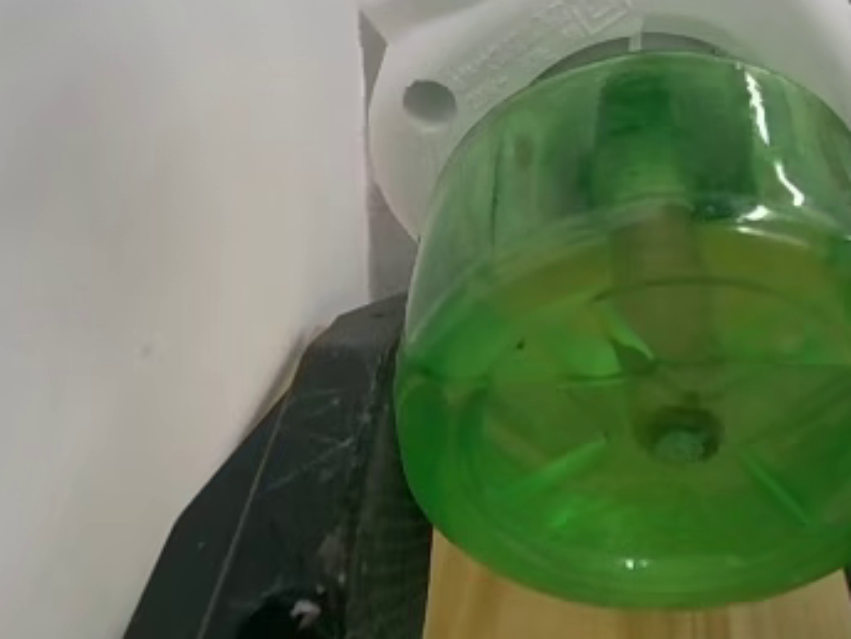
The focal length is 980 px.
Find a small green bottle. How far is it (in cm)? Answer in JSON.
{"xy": [679, 375], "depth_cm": 6.8}
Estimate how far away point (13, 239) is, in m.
0.297
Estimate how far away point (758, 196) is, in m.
0.065
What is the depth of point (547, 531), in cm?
7.5
